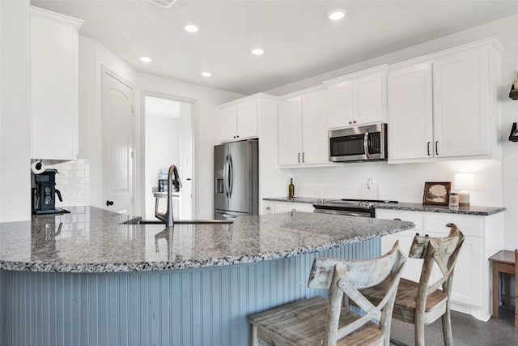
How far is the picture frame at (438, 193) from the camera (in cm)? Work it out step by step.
Endpoints: (423, 193), (450, 193)
Actual span ≈ 28.3 cm
Span in pixels = 450 - 423 = 27 px
Focal length ≈ 310 px
Depth = focal length * actual span / span in pixels = 310 * 28.3 / 27 = 324.9 cm
